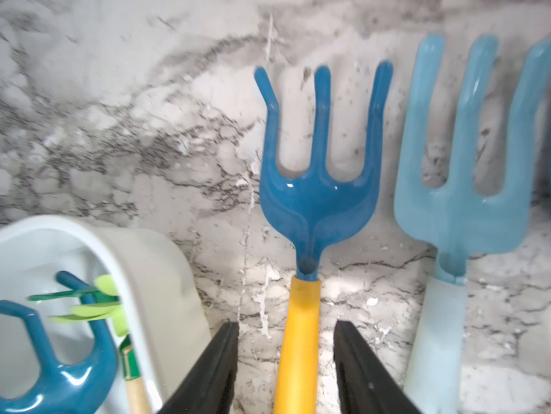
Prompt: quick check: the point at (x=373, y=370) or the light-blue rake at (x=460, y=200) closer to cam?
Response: It's the point at (x=373, y=370).

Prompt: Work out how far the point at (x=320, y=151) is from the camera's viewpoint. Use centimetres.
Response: 14.2 cm.

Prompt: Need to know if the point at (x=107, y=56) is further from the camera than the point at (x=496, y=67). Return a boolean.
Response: true

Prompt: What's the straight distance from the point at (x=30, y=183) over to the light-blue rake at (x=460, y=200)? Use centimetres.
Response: I get 30.0 cm.

